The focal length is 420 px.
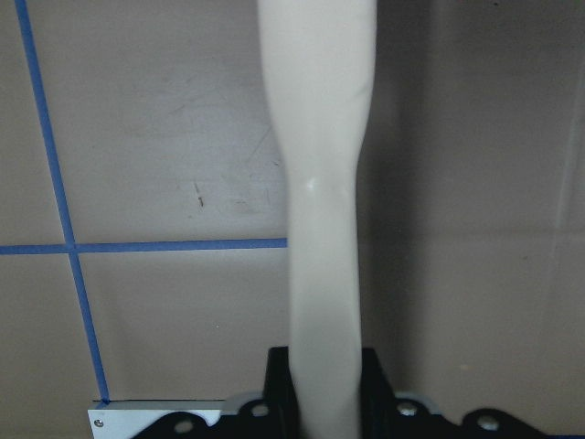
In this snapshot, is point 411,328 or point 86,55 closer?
point 86,55

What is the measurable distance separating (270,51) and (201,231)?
292 mm

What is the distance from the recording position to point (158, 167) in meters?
0.402

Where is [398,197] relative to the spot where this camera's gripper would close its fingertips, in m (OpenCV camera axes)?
(0.086, -0.080, 0.240)

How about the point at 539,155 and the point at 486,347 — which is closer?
the point at 539,155

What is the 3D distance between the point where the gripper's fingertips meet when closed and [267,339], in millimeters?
306

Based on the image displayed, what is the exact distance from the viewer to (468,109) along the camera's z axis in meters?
0.372

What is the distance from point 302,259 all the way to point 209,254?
301 mm

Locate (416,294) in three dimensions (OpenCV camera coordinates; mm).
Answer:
(123, 74, 430)

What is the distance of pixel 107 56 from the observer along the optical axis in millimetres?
373

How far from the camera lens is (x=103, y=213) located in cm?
41.9

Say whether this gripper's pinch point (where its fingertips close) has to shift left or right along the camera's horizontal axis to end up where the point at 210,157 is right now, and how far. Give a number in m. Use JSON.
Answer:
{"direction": "left", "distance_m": 0.091}

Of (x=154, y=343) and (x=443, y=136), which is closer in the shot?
(x=443, y=136)

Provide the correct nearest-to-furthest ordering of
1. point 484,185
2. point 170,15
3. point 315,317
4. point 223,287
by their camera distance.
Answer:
point 315,317, point 170,15, point 484,185, point 223,287

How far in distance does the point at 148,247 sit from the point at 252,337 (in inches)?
5.70

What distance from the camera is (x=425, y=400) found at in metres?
0.468

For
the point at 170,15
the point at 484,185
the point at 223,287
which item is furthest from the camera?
the point at 223,287

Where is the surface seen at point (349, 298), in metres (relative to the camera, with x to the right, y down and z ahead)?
(0.018, 0.025, 0.139)

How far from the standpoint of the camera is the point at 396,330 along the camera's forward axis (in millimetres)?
444

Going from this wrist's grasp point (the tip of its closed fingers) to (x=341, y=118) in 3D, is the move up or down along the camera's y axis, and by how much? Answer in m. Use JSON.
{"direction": "up", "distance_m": 0.092}

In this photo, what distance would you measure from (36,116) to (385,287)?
372 millimetres

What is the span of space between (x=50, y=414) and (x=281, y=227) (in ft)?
1.201

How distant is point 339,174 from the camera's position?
0.141 meters

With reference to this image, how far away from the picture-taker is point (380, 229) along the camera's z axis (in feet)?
1.347

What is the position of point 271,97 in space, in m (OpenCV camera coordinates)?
(-0.008, -0.044, 0.149)

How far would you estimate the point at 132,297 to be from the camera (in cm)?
44.6

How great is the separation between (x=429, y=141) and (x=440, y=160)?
0.021m
